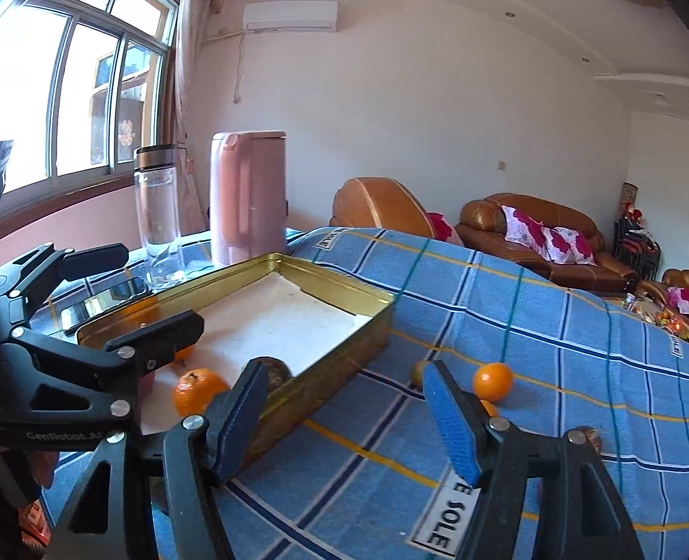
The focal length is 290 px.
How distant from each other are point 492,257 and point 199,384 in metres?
0.41

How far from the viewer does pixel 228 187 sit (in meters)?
0.34

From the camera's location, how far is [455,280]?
38.2 centimetres

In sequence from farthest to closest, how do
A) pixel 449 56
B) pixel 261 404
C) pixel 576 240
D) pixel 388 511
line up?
pixel 576 240 > pixel 449 56 > pixel 388 511 > pixel 261 404

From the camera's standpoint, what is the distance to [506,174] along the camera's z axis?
244.0cm

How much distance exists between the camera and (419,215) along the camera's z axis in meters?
1.29

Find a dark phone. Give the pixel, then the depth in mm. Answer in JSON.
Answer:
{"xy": [102, 298], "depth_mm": 320}

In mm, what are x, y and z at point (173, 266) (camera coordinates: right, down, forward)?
(-253, -22, 371)

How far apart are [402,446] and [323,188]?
245.5 centimetres

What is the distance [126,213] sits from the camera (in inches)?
49.48

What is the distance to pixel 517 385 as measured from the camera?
0.787 feet

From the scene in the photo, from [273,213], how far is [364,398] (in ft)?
1.07

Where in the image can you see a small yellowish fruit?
(417, 373)

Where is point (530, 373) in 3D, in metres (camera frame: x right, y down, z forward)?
(0.203, 0.100, 0.254)

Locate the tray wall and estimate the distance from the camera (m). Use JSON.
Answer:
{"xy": [341, 366], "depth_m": 0.225}

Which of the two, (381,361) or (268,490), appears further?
(381,361)

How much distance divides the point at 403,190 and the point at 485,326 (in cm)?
121.4

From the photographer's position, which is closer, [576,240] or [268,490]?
[268,490]

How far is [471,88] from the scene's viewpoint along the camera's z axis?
6.857ft

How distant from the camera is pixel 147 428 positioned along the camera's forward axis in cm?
16.2
